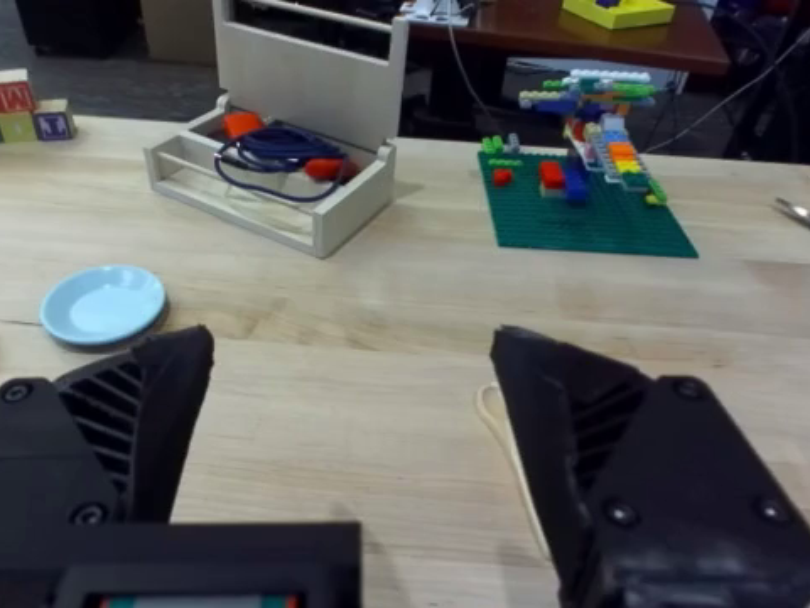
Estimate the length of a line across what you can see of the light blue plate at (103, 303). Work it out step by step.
Physical span ≈ 7.8 cm
Edge pixels: (40, 317), (164, 293)
Span in the image = √((164 - 40)² + (317 - 293)²) = 126 px
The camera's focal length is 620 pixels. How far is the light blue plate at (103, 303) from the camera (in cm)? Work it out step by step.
Distance from the camera = focal length × physical span / span in the image = 620 × 7.8 / 126 = 38.4 cm
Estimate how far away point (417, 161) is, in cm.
60.6
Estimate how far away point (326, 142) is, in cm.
54.0
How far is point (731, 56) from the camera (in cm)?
310.9
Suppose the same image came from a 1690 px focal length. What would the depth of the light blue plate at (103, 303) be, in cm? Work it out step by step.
Distance from the camera = focal length × physical span / span in the image = 1690 × 7.8 / 126 = 104.6 cm
